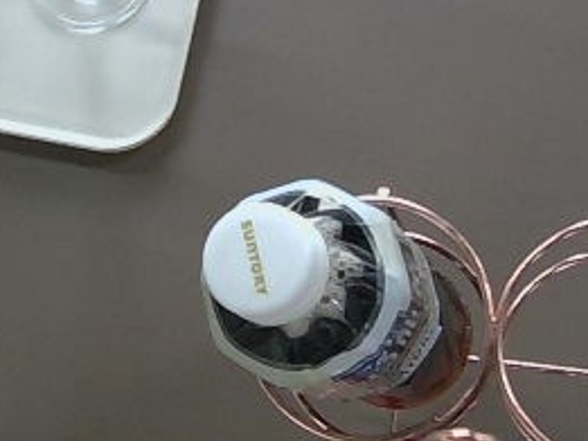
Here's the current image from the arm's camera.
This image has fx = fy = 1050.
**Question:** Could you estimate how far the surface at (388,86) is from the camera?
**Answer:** 56.8 cm

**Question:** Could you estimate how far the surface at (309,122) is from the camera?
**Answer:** 56.7 cm

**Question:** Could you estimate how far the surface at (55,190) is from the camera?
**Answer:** 56.9 cm

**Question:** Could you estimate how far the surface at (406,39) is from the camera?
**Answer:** 57.2 cm

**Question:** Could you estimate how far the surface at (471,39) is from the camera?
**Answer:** 57.0 cm

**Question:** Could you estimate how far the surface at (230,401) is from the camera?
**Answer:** 54.3 cm

